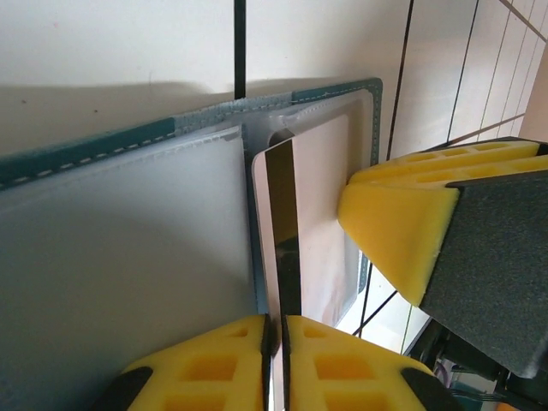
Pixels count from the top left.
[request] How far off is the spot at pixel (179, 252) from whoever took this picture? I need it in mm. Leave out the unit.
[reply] 72
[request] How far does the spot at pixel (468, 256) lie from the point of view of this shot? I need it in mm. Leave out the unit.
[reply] 86
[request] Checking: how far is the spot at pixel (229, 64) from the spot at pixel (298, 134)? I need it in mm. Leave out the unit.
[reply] 25
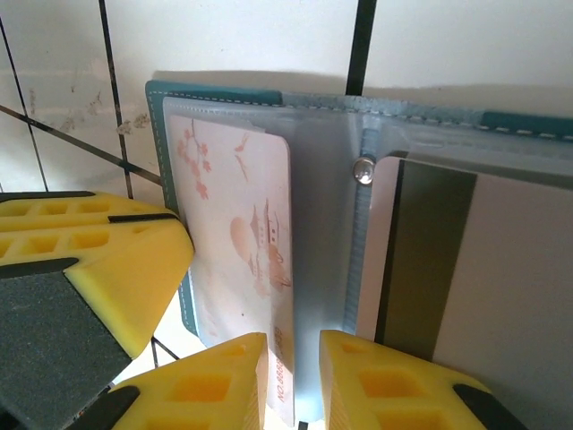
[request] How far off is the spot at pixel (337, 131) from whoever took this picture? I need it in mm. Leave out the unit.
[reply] 78
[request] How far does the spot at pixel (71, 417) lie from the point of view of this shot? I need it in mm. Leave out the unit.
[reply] 101
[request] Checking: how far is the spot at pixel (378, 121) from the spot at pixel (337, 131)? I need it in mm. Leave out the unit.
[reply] 9
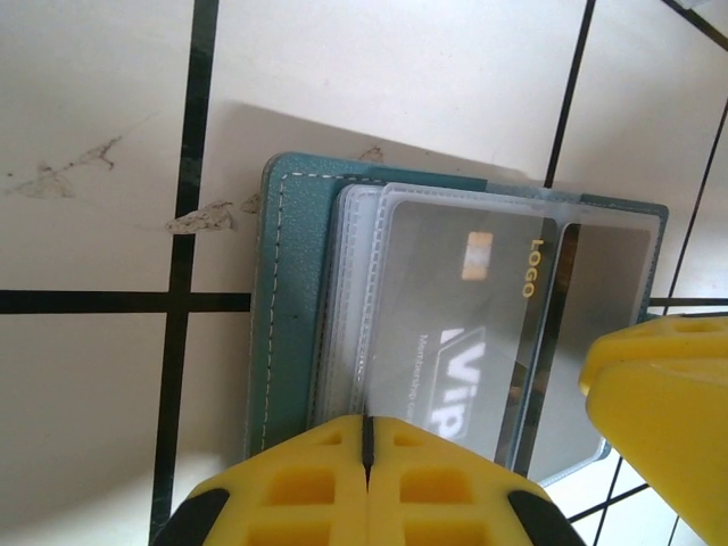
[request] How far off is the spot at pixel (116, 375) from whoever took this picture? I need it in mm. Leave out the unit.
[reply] 81
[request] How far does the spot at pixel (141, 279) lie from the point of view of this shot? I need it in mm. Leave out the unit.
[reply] 80
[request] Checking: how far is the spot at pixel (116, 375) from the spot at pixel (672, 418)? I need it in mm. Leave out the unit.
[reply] 107
